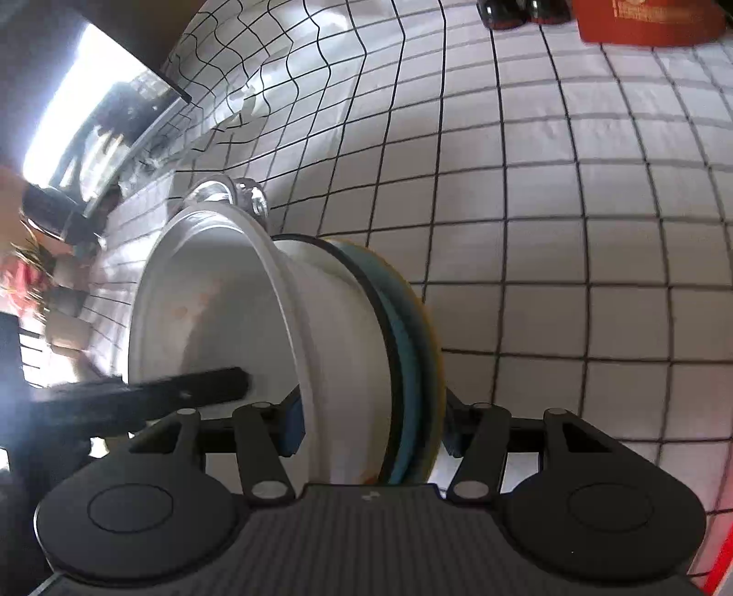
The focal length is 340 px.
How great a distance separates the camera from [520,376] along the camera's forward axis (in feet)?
0.542

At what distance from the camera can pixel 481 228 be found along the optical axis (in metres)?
0.196

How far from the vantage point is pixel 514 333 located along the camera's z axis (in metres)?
0.172

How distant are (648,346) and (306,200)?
27.8 cm

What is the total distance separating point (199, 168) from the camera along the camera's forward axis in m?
0.388

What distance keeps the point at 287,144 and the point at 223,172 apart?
0.116 m

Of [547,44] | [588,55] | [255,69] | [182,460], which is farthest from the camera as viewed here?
[255,69]

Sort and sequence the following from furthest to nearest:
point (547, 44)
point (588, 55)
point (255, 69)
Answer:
point (255, 69)
point (547, 44)
point (588, 55)

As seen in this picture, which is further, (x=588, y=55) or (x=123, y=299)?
(x=123, y=299)

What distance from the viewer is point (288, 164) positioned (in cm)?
31.9

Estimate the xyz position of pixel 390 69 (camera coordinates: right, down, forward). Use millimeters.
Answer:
(20, -241, 279)

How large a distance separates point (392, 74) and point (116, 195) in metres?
0.921

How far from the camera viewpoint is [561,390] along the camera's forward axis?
0.152 m

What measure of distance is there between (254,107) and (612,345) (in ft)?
1.552

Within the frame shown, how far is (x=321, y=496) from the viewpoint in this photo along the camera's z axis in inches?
2.11

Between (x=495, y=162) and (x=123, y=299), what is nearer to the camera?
(x=495, y=162)

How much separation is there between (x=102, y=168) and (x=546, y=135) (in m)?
0.797

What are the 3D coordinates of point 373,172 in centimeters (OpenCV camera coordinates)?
(0.2, -10.8, 25.4)

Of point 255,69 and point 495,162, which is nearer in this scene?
point 495,162

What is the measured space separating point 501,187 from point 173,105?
1.414 feet

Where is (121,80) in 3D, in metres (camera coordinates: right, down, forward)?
(-0.340, -0.313, 0.289)

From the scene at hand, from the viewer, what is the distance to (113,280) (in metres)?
0.595

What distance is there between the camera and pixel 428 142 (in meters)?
0.232
